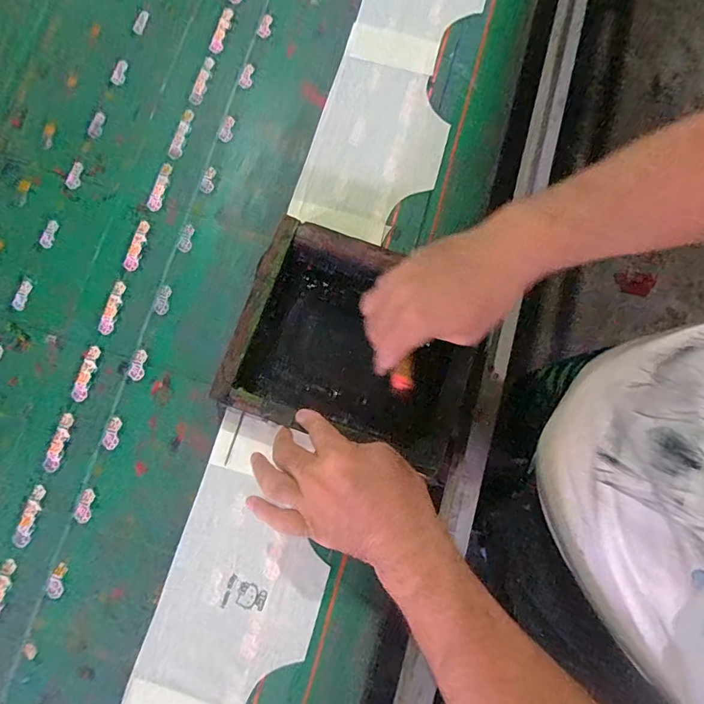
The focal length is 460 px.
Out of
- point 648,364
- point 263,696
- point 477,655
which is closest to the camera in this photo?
point 477,655

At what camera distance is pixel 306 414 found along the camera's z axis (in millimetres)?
441

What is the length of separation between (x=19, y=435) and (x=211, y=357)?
21.7cm

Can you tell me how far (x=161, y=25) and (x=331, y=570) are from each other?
0.690m

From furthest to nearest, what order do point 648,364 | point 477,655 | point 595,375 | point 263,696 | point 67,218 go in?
point 67,218 > point 263,696 > point 595,375 > point 648,364 > point 477,655

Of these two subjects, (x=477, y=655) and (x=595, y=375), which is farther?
(x=595, y=375)

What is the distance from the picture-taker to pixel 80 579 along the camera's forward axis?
1.519 feet

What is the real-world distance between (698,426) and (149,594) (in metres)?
0.493

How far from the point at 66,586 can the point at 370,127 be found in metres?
0.602

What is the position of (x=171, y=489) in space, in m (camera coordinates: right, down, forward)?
(-0.189, 0.143, 0.478)

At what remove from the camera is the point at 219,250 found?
52.9cm

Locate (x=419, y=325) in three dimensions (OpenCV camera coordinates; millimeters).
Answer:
(54, -21, 365)

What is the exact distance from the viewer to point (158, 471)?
0.481 meters

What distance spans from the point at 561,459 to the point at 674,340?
0.127 m

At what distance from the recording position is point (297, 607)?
1.500 ft

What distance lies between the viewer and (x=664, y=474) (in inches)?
11.53

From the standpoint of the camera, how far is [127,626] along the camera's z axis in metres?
0.449

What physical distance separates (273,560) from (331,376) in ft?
0.647

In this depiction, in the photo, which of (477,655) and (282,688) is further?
(282,688)

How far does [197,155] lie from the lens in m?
0.549

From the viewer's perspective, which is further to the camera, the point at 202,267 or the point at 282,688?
the point at 202,267

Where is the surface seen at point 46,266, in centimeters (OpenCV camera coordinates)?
(-34.9, -9.7, 52.3)

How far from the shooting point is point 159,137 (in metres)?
0.560
